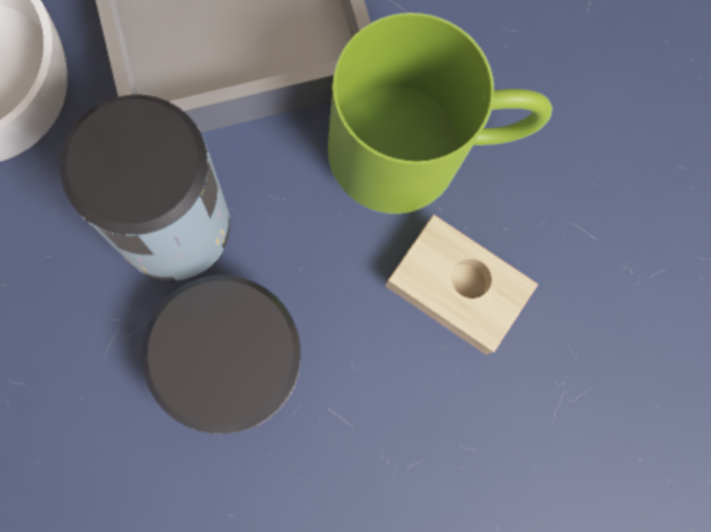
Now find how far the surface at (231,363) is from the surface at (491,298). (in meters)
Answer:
0.149
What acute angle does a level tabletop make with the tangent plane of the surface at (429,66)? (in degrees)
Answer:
90
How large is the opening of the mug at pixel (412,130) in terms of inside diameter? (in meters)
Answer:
0.077
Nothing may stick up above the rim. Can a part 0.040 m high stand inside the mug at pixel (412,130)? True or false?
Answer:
true
